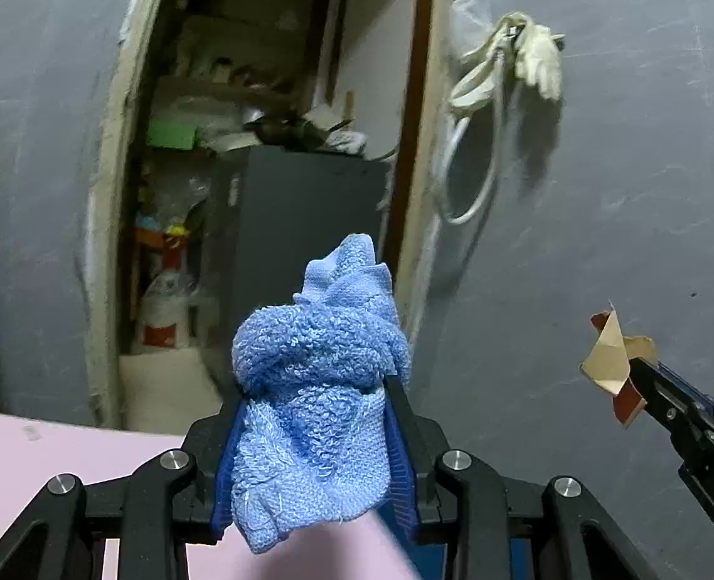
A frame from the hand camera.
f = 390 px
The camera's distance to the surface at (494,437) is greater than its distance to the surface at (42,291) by 29 centimetres.
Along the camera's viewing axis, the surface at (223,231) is 122 centimetres out.
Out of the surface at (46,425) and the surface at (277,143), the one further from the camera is the surface at (277,143).
